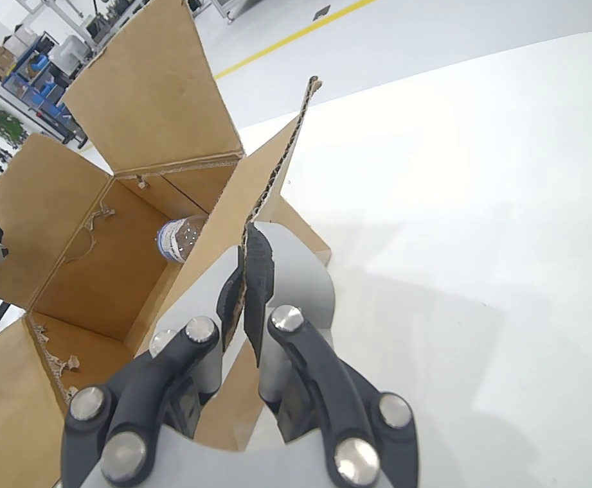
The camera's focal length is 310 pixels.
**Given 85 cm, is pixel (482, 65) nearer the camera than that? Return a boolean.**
true

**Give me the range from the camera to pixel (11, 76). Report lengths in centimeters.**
The range from the camera to pixel (11, 76) is 388.4 cm.

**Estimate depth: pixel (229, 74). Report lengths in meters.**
Pixel (229, 74) has a depth from the camera of 2.515 m.

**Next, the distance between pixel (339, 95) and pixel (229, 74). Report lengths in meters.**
The real-world distance between pixel (339, 95) and pixel (229, 74) is approximately 1.417 m.

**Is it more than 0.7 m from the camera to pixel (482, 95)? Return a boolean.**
false

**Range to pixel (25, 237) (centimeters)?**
The distance between the lens and pixel (25, 237) is 35.0 cm.

